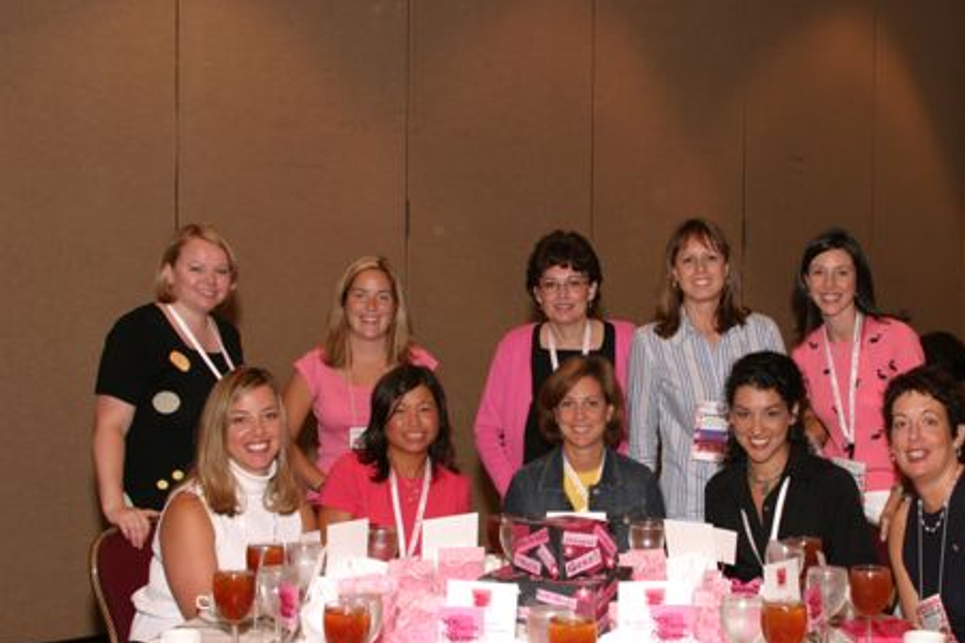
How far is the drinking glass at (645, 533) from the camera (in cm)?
315.2
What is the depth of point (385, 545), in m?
3.10
